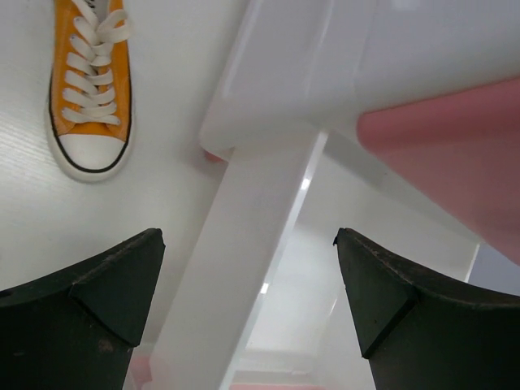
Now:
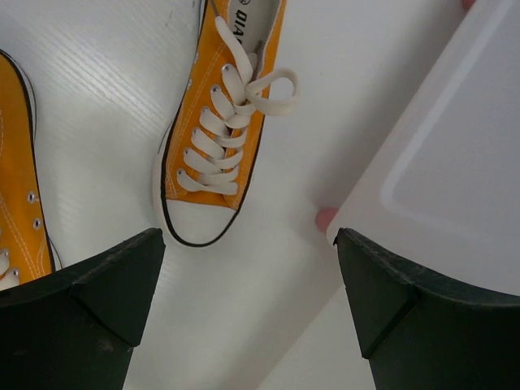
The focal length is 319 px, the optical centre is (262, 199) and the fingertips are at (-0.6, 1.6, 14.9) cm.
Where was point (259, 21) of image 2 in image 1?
out of view
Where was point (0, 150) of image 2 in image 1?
out of view
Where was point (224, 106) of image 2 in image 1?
[84, 48]
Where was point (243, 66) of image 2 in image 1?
[88, 15]
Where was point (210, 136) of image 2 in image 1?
[79, 74]
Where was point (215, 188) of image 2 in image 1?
[98, 119]
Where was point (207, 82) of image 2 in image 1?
[66, 34]
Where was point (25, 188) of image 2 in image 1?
out of view
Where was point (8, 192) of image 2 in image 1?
out of view
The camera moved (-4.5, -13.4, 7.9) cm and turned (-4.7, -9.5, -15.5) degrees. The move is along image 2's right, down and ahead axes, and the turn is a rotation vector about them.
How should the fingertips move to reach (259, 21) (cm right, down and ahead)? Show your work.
Match in image 1: out of view, so can't triangulate
Depth ≈ 26.6 cm
Right of the camera ≈ -0.2 cm
Down from the camera ≈ -15.0 cm
Offset = (right, down, depth) − fingertips = (-0.2, -15.0, 26.6) − (-0.6, 1.6, 14.9) = (0.4, -16.6, 11.7) cm
Would the fingertips close on that exact spot? no
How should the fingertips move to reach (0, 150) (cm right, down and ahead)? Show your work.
Match in image 1: out of view, so can't triangulate
Depth ≈ 18.8 cm
Right of the camera ≈ -15.7 cm
Down from the camera ≈ -2.9 cm
Offset = (right, down, depth) − fingertips = (-15.7, -2.9, 18.8) − (-0.6, 1.6, 14.9) = (-15.1, -4.5, 3.9) cm
Would the fingertips close on that exact spot? no
